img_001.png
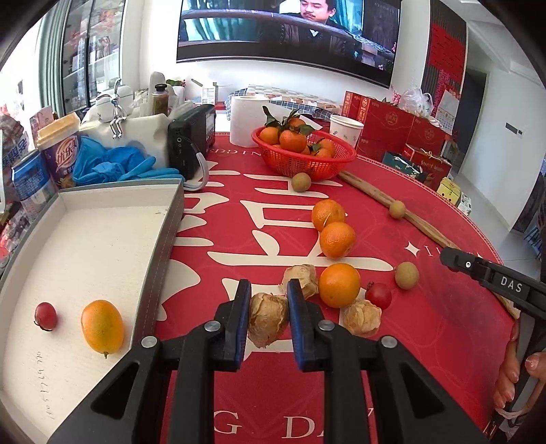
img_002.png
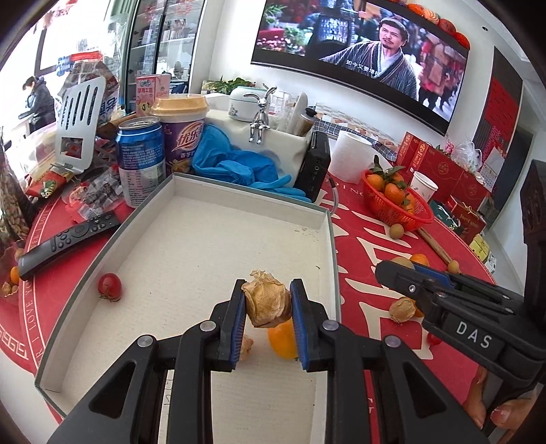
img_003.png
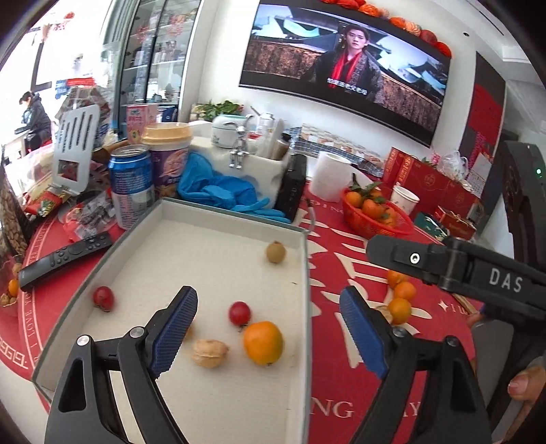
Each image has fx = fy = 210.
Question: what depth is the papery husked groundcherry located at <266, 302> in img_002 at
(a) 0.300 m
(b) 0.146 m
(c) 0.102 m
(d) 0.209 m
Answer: (c) 0.102 m

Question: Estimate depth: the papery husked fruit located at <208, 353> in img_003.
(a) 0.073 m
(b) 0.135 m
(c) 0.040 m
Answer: (b) 0.135 m

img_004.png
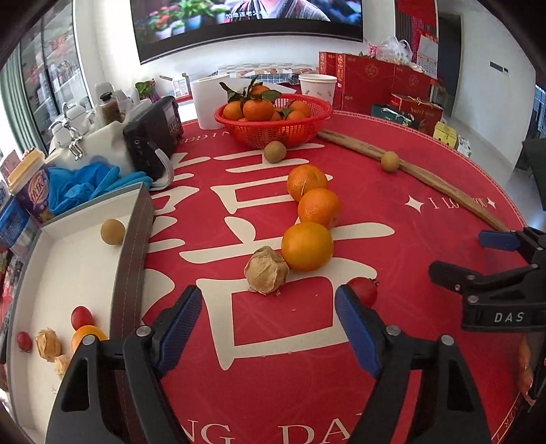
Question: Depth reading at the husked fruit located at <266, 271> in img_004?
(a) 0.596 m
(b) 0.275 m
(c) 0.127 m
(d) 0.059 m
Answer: (c) 0.127 m

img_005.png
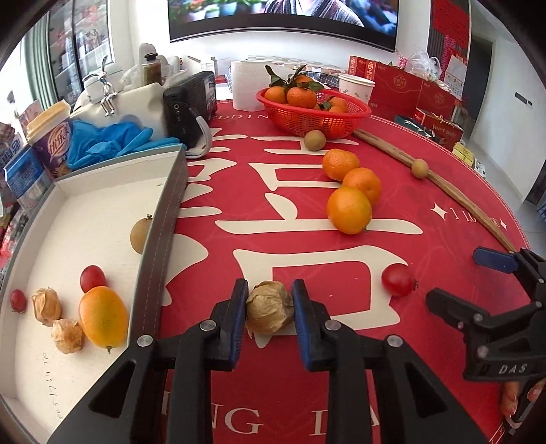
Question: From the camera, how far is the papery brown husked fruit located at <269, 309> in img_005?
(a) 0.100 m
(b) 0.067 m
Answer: (a) 0.100 m

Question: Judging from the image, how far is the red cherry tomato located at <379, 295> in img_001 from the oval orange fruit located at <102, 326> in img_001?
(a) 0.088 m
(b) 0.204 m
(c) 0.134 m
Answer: (b) 0.204 m

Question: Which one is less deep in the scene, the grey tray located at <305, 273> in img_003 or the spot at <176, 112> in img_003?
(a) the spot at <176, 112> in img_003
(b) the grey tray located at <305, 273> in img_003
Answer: (b) the grey tray located at <305, 273> in img_003

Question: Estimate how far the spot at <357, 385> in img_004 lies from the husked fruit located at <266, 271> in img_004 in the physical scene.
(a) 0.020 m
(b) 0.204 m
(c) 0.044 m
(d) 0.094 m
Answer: (d) 0.094 m

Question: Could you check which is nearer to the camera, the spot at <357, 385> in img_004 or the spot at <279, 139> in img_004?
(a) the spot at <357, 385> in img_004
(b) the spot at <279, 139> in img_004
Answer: (a) the spot at <357, 385> in img_004

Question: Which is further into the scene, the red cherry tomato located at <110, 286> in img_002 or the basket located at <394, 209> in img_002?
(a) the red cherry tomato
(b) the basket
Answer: (b) the basket

